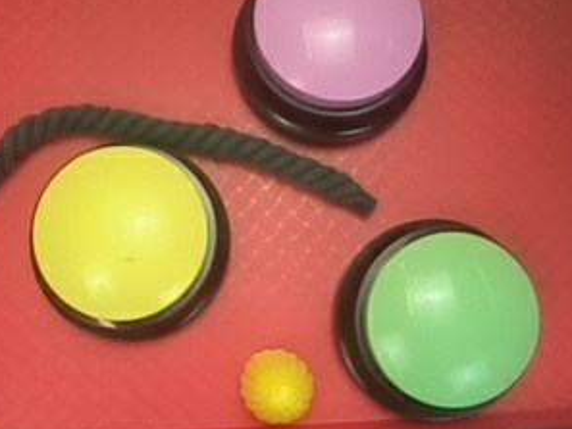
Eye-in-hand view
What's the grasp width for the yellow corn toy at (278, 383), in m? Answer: The yellow corn toy at (278, 383): about 0.030 metres.
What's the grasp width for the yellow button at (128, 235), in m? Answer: The yellow button at (128, 235): about 0.072 metres.
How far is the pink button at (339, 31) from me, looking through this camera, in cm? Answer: About 26.2 centimetres from the camera.
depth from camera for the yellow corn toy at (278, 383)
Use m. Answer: The yellow corn toy at (278, 383) sits about 0.260 metres away.
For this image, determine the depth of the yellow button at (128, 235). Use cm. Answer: I'd estimate 25.1 centimetres.
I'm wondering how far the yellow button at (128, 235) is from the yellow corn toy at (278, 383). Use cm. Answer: 8.5 centimetres or so.
